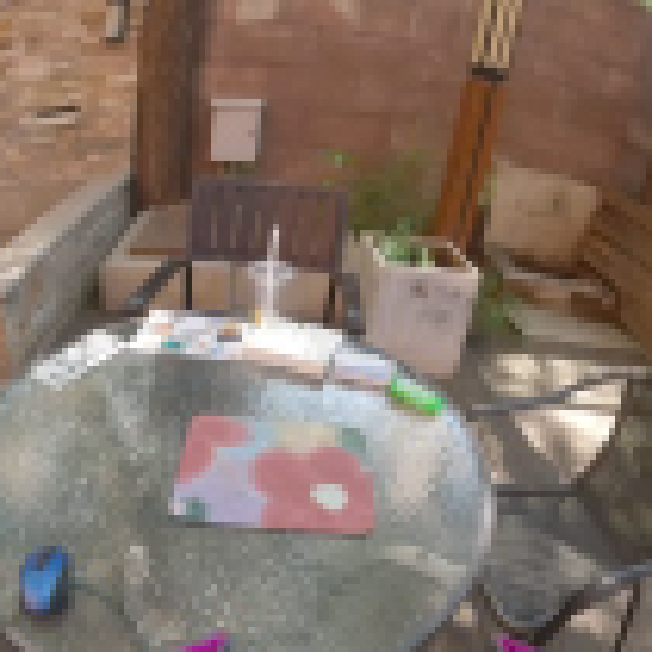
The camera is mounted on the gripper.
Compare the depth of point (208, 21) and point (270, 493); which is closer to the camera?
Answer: point (270, 493)
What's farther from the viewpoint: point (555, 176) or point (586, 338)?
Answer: point (555, 176)
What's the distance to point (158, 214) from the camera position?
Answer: 318 cm
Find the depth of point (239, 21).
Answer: 318 cm
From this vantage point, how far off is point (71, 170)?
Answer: 331 cm
